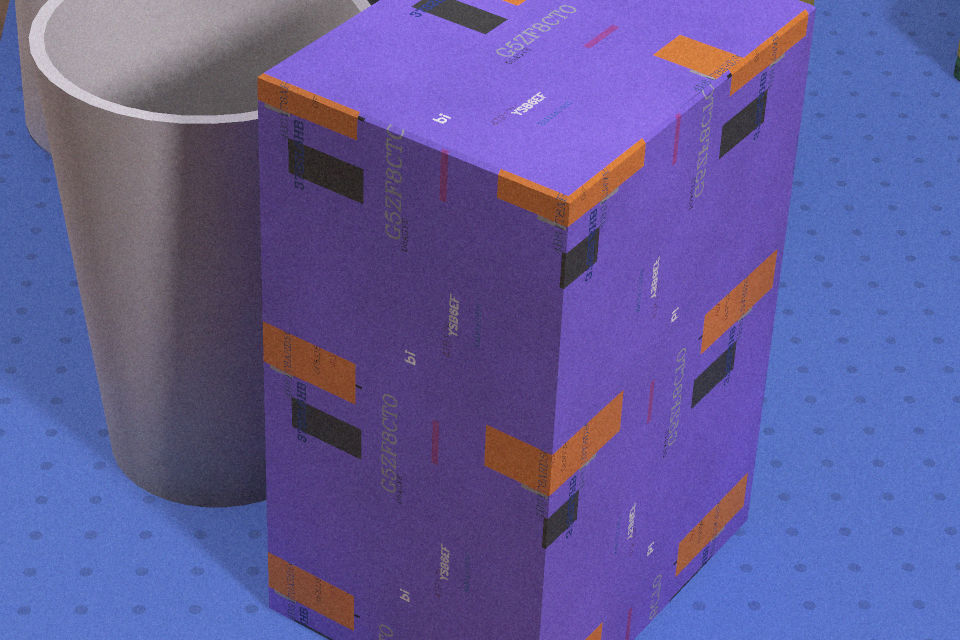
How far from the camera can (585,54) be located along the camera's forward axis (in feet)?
1.436

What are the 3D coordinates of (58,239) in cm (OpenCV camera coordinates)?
(-10.9, -2.1, 61.5)

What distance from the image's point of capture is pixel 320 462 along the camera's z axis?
471 mm

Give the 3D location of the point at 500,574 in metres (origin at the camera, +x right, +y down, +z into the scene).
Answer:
(0.004, 0.049, 0.455)

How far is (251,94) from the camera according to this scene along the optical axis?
1.743 ft

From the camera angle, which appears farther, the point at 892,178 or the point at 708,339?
the point at 892,178

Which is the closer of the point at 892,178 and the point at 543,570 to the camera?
the point at 543,570

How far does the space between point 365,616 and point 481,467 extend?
5.9 cm

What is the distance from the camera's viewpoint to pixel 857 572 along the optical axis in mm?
522

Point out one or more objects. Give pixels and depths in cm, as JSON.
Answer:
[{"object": "cup", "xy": [171, 220], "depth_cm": 47.7}]

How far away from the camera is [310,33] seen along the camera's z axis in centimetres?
51.7

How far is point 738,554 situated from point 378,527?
95mm

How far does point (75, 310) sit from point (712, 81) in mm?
217

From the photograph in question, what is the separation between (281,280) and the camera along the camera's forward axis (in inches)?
17.77

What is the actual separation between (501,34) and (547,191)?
0.053 metres

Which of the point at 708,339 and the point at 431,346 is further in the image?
the point at 708,339

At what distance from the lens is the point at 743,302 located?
48.2 cm

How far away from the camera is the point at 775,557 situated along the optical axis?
1.721 ft
